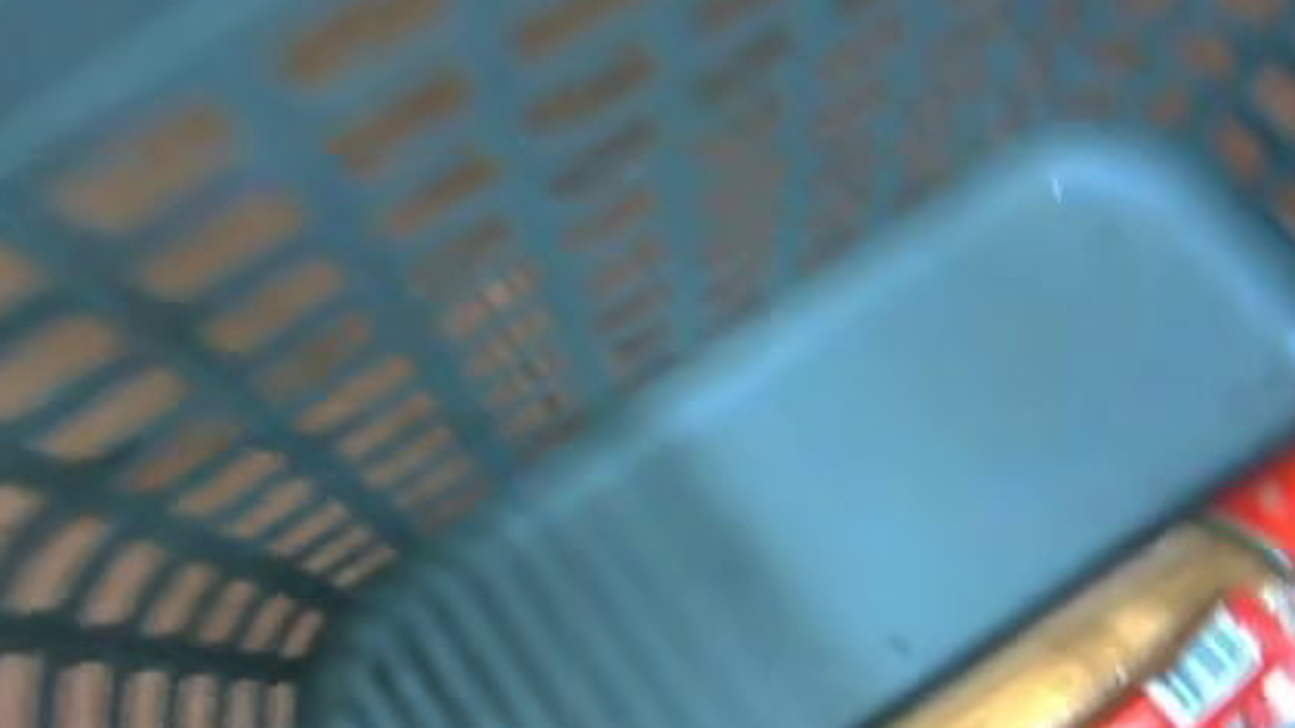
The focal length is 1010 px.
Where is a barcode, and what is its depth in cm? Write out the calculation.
Location: (1213, 667)
Endpoints: (1166, 709), (1245, 631)
Span in pixels = √((1245 - 1166)² + (709 - 631)²) = 111 px
Real span ≈ 3.1 cm
Distance = focal length · real span / span in pixels = 1010 · 3.1 / 111 = 28.2 cm
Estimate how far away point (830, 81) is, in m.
0.23
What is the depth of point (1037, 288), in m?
0.33
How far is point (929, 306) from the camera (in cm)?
33.8
